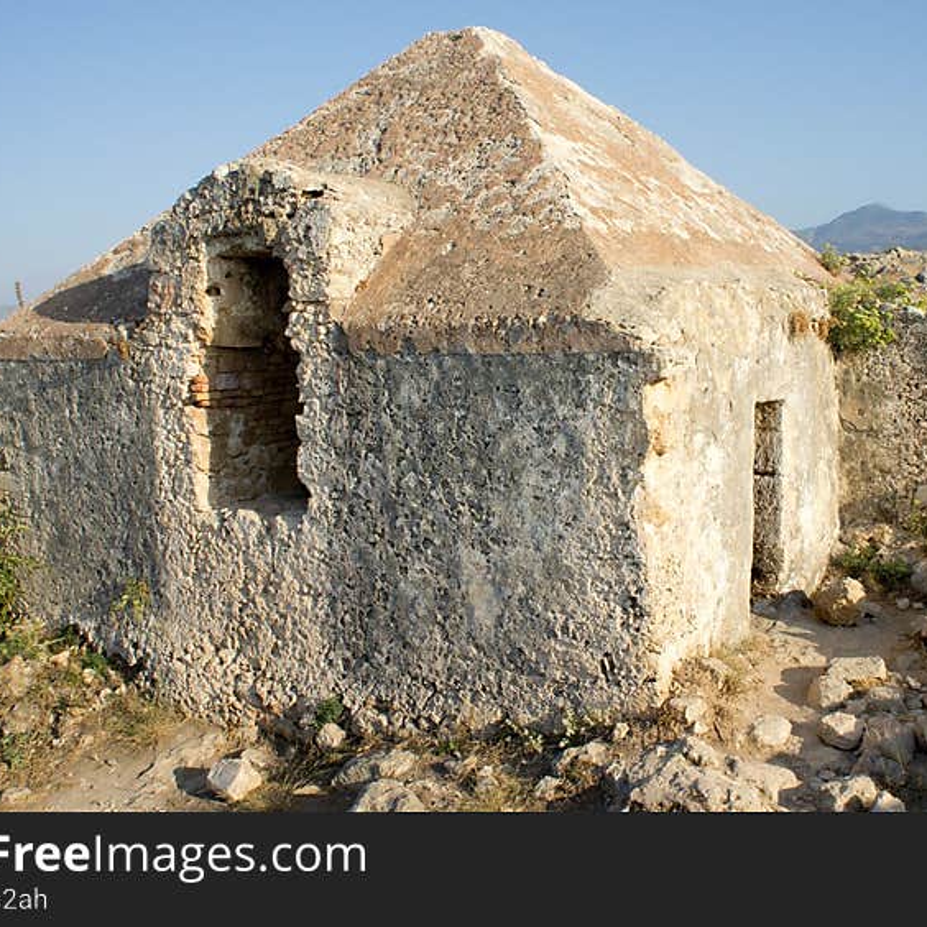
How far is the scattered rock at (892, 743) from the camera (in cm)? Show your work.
Opposite edges: (863, 732), (916, 747)
Actual size: about 29.6 cm
Apparent size = sqrt((916 - 863)^2 + (747 - 732)^2) = 55 px
Focal length: about 980 px
Depth = focal length * actual size / apparent size = 980 * 29.6 / 55 = 527.4 cm
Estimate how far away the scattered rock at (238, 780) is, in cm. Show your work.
Opposite edges: (205, 780), (264, 780)
Actual size: about 34.0 cm
Apparent size = 264 - 205 = 59 px
Depth = focal length * actual size / apparent size = 980 * 34.0 / 59 = 564.7 cm
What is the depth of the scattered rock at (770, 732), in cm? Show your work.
Opposite edges: (748, 732), (792, 732)
Actual size: about 24.3 cm
Apparent size = 792 - 748 = 44 px
Depth = focal length * actual size / apparent size = 980 * 24.3 / 44 = 541.2 cm
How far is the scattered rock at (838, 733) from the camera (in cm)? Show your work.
Opposite edges: (817, 730), (864, 730)
Actual size: about 26.3 cm
Apparent size = 864 - 817 = 47 px
Depth = focal length * actual size / apparent size = 980 * 26.3 / 47 = 548.4 cm
